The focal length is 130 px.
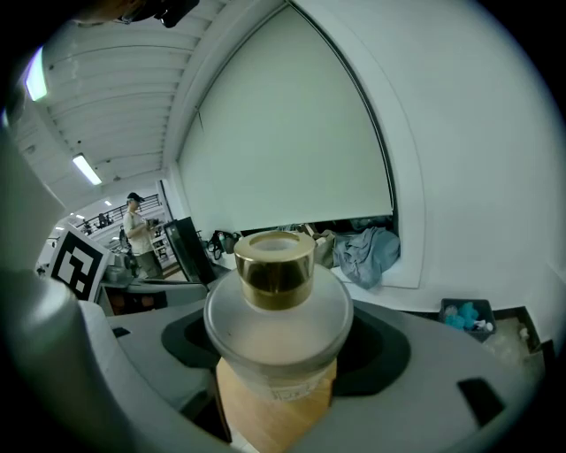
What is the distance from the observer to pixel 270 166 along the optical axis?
103.1 cm

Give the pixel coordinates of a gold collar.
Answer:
(278,304)

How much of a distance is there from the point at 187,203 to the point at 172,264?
1.74 m

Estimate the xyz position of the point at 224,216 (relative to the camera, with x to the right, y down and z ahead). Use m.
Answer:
(-0.838, -0.171, 1.799)

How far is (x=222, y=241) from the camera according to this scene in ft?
5.80

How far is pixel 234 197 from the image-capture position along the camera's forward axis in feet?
4.86

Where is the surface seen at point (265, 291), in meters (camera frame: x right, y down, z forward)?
(-0.009, 0.033, 0.066)

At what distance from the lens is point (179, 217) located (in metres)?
3.14

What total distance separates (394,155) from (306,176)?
0.56m

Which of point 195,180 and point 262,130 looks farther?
point 195,180

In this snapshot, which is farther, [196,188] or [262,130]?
[196,188]

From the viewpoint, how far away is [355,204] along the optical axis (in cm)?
74.2

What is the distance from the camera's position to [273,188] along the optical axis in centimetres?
108.8

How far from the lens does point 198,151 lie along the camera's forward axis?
68.10 inches

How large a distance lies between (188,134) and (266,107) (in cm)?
198.1

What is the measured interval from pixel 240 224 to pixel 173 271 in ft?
9.52

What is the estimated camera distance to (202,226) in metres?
2.59

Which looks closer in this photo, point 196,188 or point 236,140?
point 236,140
